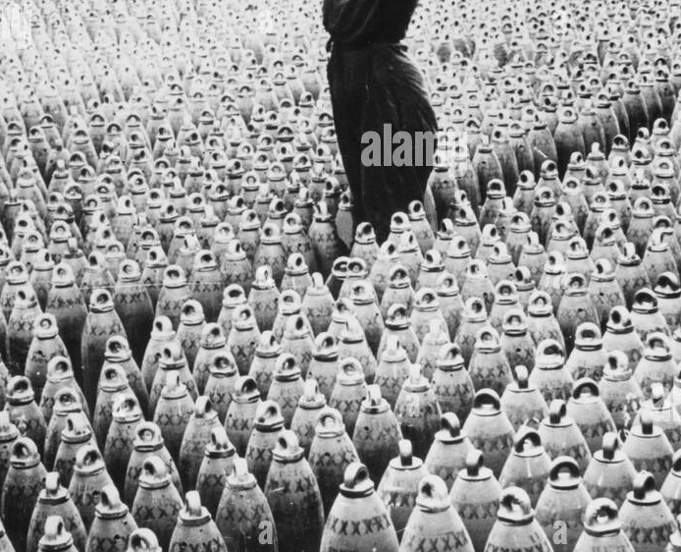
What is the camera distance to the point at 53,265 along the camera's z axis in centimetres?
370

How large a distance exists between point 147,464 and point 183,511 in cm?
15

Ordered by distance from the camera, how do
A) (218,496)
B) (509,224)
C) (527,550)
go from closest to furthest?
(527,550), (218,496), (509,224)

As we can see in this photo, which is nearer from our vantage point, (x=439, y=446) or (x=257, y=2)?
(x=439, y=446)

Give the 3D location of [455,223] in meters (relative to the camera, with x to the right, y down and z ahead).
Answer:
(0.30, -0.14, 3.88)

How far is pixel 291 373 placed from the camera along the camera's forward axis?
2.81 m

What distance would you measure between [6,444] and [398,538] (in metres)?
0.73

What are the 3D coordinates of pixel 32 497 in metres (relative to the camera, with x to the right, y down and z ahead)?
(-0.52, 0.37, 2.61)

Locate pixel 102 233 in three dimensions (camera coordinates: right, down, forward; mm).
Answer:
(-609, -110, 3891)

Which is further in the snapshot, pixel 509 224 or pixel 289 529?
pixel 509 224

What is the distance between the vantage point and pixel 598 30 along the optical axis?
6.59m

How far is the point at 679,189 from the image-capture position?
4.26 m

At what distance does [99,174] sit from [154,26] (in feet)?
8.25

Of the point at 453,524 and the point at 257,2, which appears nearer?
the point at 453,524

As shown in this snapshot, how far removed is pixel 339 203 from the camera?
4.59 m

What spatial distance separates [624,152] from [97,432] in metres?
2.09

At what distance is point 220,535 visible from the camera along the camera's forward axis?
7.83 ft

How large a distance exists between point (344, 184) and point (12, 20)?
292cm

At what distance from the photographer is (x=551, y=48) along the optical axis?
6.37m

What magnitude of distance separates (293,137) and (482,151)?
26.1 inches

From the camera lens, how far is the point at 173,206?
409cm

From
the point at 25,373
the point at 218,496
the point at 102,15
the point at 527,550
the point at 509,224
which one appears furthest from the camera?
the point at 102,15

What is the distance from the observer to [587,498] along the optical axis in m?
2.28
